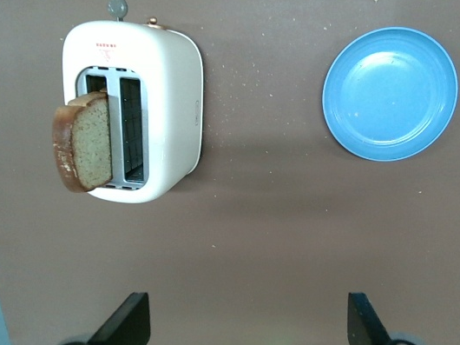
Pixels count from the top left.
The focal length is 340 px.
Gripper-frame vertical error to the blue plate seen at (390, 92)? Estimate: 153 millimeters up.
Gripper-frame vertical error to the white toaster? Estimate: 140 millimeters up.
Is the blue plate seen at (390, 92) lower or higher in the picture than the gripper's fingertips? The blue plate seen at (390, 92) is higher in the picture.
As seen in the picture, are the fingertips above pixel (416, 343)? Yes.
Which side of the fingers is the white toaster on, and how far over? About 109 millimeters left, I think.
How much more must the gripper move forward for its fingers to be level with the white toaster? Roughly 260 millimeters ahead of the tips.
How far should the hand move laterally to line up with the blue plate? It's 193 millimeters right.
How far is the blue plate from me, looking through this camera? The depth is 517 millimeters.
